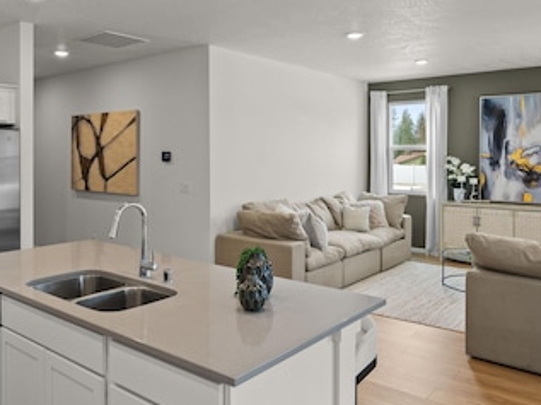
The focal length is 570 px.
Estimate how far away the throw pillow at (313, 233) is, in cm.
548.4
